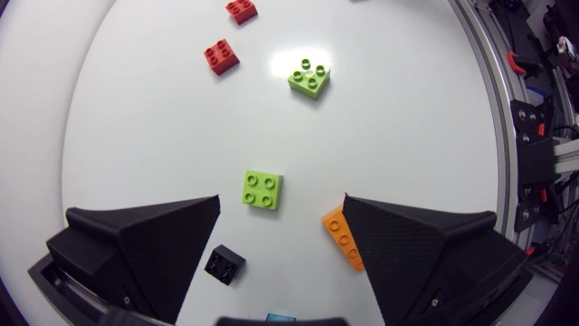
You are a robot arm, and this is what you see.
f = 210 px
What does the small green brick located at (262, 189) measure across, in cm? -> The physical width of the small green brick located at (262, 189) comes out to 3.4 centimetres.
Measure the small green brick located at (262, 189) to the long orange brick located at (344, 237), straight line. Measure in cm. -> Straight-line distance, the small green brick located at (262, 189) to the long orange brick located at (344, 237): 8.4 centimetres.
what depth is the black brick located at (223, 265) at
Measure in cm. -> From the lens, the black brick located at (223, 265) is about 17.5 centimetres away.
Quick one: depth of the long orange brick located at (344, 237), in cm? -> The distance between the lens and the long orange brick located at (344, 237) is 15.9 centimetres.
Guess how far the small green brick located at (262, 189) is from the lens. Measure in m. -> Along the camera's viewing axis, the small green brick located at (262, 189) is 0.179 metres out.
